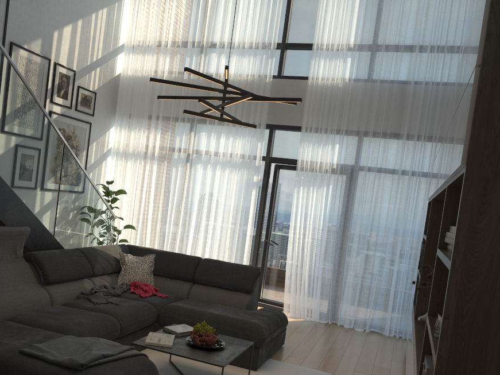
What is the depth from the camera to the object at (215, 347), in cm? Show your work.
Edges: (186, 340), (224, 345)
Physical size parallel to the image plane ≈ 28.9 cm
Size in the image = √((224 - 186)² + (345 - 340)²) = 38 px
Focal length ≈ 510 px
Depth = focal length × physical size / size in the image = 510 × 28.9 / 38 = 387.9 cm
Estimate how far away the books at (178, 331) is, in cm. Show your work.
Edges: (163, 329), (193, 328)
Physical size parallel to the image plane ≈ 23.6 cm
Size in the image = √((193 - 163)² + (329 - 328)²) = 30 px
Depth = focal length × physical size / size in the image = 510 × 23.6 / 30 = 401.2 cm
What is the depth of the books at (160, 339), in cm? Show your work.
Edges: (146, 337), (173, 341)
Physical size parallel to the image plane ≈ 20.2 cm
Size in the image = √((173 - 146)² + (341 - 337)²) = 27 px
Depth = focal length × physical size / size in the image = 510 × 20.2 / 27 = 381.6 cm
